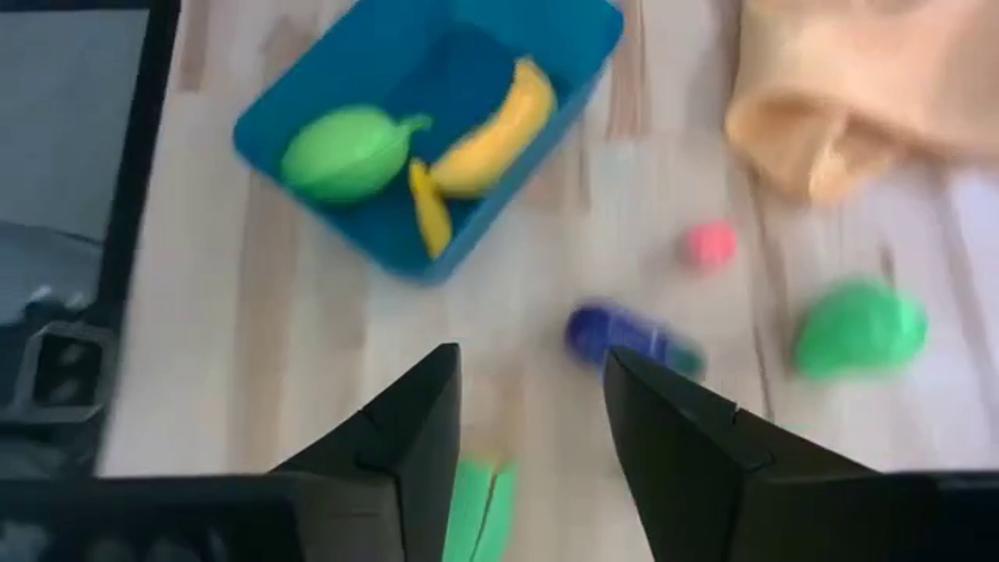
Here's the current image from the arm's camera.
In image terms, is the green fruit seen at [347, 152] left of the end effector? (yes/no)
yes
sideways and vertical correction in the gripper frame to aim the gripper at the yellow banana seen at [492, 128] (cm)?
1.3 to the left, 3.4 up
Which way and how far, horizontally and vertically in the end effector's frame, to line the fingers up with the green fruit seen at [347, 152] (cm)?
8.9 to the left, 2.4 up
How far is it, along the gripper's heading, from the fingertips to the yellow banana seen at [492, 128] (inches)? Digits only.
8.0
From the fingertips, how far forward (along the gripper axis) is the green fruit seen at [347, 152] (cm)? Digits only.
17.6
